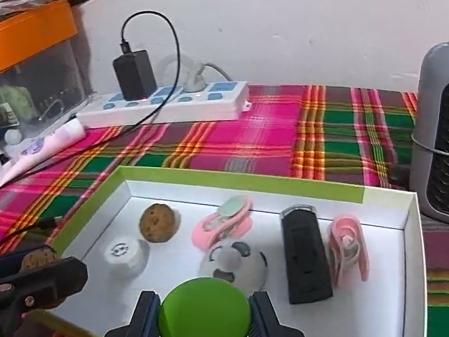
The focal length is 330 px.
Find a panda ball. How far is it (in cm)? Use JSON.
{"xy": [235, 263], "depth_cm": 19.5}
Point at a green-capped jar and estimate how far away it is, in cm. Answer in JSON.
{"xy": [206, 331], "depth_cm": 10.8}
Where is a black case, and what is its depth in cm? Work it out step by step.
Pixel: (303, 258)
Edge pixels: (284, 256), (327, 252)
Apparent size = √((327 − 284)² + (256 − 252)²) = 43 px
Actual size ≈ 2.6 cm
Distance = focal length × actual size ÷ apparent size = 330 × 2.6 ÷ 43 = 20.0 cm
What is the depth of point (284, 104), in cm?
40.3
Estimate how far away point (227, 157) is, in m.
0.323
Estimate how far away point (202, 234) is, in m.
0.222
